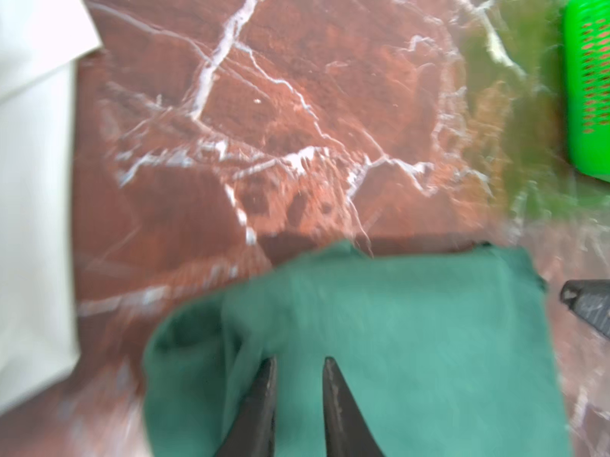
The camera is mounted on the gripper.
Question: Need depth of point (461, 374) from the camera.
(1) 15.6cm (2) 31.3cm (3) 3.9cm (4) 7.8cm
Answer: (1) 15.6cm

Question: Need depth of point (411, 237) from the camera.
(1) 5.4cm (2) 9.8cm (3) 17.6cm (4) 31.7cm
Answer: (3) 17.6cm

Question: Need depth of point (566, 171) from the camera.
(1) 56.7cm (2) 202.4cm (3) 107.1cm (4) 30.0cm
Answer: (4) 30.0cm

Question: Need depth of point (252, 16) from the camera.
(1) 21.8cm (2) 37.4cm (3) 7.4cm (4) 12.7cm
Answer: (4) 12.7cm

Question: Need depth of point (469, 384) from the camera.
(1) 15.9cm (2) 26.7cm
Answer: (1) 15.9cm

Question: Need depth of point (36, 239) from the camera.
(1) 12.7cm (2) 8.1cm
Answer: (2) 8.1cm

